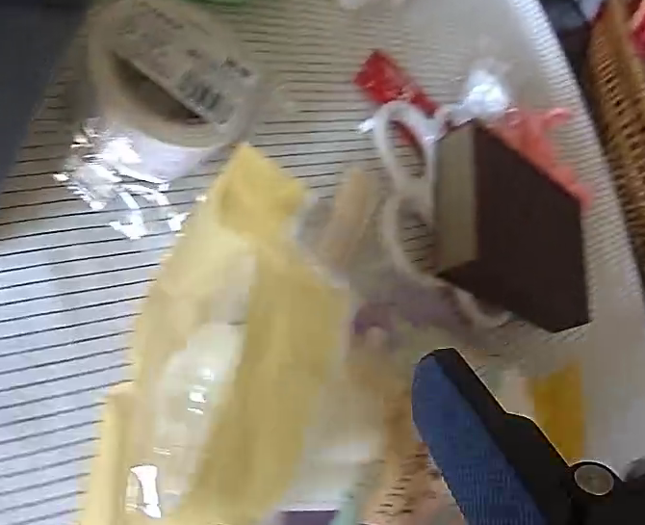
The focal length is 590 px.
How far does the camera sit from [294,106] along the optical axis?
0.824 ft

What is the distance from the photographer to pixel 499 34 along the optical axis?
0.393 metres

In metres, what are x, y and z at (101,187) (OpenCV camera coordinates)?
(-0.071, -0.024, 0.182)

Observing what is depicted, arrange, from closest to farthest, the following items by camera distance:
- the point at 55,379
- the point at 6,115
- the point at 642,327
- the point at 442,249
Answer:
the point at 6,115
the point at 55,379
the point at 442,249
the point at 642,327

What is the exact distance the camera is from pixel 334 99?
267 millimetres

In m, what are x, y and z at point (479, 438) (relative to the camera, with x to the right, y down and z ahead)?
(0.027, 0.029, 0.093)

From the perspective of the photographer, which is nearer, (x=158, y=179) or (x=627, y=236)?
(x=158, y=179)

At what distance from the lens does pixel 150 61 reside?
177mm

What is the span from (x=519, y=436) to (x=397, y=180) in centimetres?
17.9

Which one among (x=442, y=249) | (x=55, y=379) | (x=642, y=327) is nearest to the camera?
(x=55, y=379)

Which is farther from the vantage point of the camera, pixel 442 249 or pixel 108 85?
pixel 442 249

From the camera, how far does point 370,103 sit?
27.8 centimetres

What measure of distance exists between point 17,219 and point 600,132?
437mm

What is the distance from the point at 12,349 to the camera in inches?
6.05

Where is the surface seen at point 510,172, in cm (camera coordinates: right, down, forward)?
(9.0, -3.9, 26.9)

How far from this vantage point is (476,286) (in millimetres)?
253

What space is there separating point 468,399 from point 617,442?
0.328m

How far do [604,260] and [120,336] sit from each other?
1.133 ft

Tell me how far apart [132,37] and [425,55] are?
0.195 m

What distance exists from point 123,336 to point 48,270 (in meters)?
0.031

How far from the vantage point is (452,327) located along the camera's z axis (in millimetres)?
266

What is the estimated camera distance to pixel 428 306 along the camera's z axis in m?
0.257

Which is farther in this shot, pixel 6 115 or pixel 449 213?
pixel 449 213
